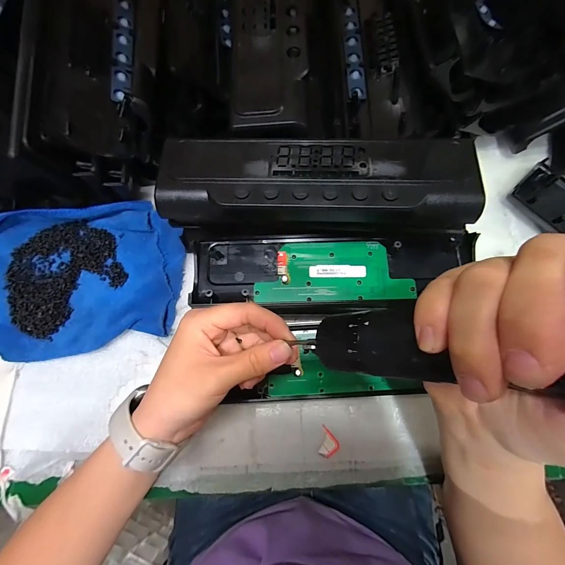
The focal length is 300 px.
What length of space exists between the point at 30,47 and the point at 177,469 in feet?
1.232

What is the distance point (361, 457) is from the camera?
0.265m

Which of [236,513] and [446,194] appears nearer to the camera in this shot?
[446,194]

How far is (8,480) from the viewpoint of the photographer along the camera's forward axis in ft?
0.877

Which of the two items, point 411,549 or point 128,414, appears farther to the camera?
point 411,549

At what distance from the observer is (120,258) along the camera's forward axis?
1.026ft

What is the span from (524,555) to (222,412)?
22.7cm

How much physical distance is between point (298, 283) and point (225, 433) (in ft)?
0.498

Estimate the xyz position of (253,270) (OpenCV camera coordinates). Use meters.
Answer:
(-0.027, -0.011, 0.276)

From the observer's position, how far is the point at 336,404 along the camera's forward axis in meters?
0.274

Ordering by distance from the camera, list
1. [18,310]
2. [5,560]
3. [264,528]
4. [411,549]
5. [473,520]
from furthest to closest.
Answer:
[411,549] > [264,528] > [18,310] > [5,560] > [473,520]

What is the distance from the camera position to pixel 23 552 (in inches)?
8.65

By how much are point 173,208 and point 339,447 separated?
0.807 feet

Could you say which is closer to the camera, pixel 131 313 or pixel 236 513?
pixel 131 313

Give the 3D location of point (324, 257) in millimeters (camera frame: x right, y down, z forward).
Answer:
(37, -23, 268)

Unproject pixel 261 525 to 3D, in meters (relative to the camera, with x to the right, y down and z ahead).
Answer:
(-0.025, 0.283, 0.350)

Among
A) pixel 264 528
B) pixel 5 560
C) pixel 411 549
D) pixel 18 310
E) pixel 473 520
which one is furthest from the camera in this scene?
pixel 411 549

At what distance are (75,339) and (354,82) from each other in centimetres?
37.1

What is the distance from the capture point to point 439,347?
11.6 centimetres

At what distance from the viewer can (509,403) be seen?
0.120m

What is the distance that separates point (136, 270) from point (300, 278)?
6.76 inches

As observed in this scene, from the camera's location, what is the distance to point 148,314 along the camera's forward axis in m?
0.295

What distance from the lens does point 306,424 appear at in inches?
10.66
